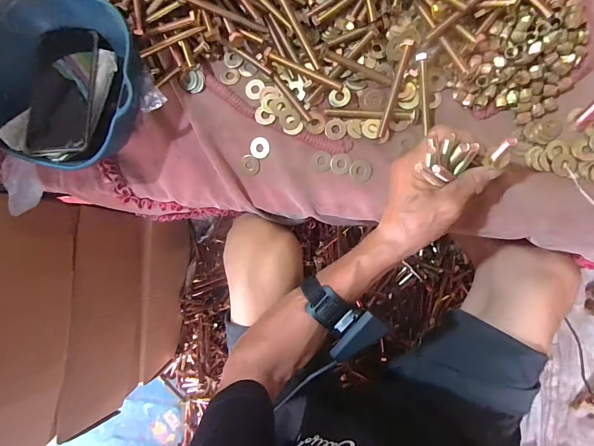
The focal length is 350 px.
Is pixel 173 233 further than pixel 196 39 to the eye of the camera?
Yes

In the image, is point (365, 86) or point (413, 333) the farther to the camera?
point (413, 333)

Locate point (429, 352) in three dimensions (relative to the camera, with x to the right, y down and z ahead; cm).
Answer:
(21.2, 20.9, 57.2)

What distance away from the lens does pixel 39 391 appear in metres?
0.463

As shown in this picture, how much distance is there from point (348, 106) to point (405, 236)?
0.556 ft

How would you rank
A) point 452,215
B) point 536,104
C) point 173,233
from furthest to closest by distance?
1. point 173,233
2. point 536,104
3. point 452,215

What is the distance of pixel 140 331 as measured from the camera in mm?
702

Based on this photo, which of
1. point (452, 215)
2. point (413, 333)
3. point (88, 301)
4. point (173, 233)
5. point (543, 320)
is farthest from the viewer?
point (173, 233)

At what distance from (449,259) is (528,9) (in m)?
0.475

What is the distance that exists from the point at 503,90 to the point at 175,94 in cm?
38.0

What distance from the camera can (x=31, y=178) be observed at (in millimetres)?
422

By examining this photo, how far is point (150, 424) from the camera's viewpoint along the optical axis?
0.897 meters

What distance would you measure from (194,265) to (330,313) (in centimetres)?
58.6

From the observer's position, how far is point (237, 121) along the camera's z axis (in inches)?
16.71

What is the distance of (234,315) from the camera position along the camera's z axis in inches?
17.19

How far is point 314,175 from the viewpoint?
16.74 inches

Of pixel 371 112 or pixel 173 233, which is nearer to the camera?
pixel 371 112

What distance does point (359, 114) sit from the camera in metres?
0.410

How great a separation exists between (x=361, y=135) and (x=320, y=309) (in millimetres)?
207

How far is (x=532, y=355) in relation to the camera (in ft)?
1.572

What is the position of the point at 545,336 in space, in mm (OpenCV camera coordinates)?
(328, 150, 480)

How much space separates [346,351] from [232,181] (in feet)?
0.782

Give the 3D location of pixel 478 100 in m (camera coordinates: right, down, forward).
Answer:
(0.198, -0.134, 0.392)
